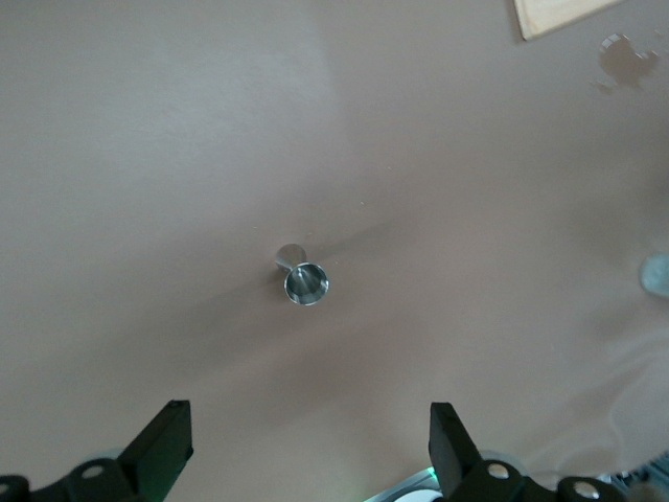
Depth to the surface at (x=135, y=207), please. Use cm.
47.8

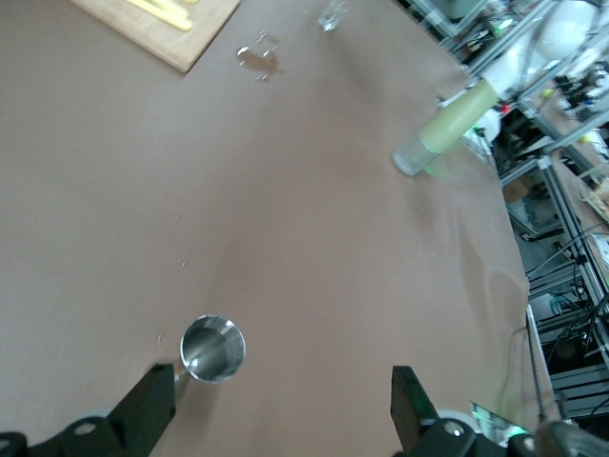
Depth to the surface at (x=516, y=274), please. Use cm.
89.4

